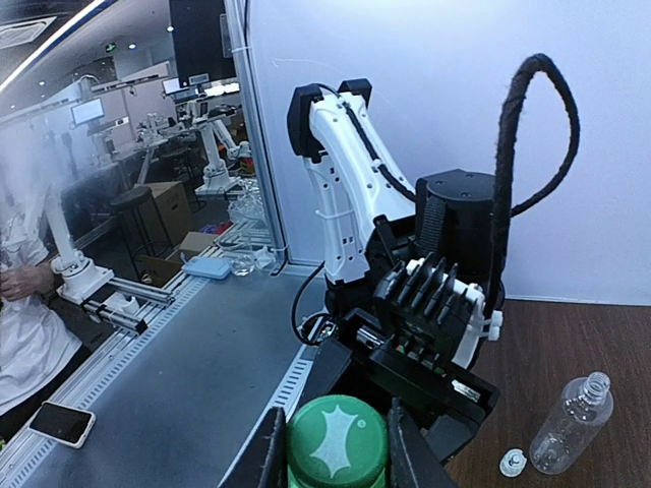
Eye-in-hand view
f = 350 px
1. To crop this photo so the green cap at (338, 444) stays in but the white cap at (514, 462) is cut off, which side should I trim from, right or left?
right
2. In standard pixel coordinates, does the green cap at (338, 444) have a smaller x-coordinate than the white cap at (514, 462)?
yes
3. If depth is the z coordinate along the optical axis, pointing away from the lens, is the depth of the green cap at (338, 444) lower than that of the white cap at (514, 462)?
yes
